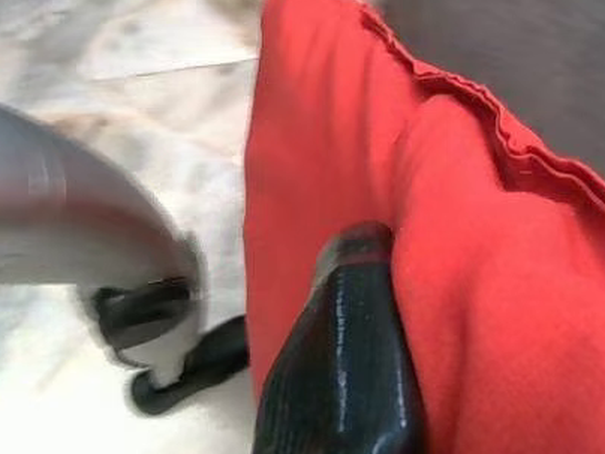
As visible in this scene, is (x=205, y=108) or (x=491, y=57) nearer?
(x=491, y=57)

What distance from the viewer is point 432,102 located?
10.9 centimetres

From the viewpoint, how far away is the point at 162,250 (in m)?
0.432

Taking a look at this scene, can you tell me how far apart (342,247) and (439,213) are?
0.54 inches

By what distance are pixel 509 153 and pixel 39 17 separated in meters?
1.329

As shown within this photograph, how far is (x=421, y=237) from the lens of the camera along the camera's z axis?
0.075 m

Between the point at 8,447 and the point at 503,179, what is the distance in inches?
34.90

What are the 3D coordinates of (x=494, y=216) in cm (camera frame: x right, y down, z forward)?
(2.4, -0.1, 7.5)

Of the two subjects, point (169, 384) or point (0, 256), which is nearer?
point (0, 256)

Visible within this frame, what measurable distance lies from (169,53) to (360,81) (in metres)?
1.044

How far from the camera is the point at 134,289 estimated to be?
17.50 inches

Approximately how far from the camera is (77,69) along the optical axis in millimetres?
1142

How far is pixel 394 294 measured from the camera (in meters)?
0.069

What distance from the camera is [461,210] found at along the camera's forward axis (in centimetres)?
7.8

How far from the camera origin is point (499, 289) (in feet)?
0.207

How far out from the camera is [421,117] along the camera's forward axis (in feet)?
0.346

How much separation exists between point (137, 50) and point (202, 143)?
270mm

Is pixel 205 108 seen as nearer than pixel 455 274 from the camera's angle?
No

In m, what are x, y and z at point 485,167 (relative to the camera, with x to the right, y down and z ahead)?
(0.027, -0.009, 0.087)

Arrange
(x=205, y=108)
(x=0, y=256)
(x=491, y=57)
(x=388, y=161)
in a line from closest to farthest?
(x=388, y=161) → (x=0, y=256) → (x=491, y=57) → (x=205, y=108)

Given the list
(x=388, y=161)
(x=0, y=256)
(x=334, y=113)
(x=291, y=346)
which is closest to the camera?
(x=291, y=346)

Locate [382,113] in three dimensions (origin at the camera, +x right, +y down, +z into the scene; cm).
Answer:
(1.7, -2.4, 12.3)

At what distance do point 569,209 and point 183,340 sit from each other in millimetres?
508
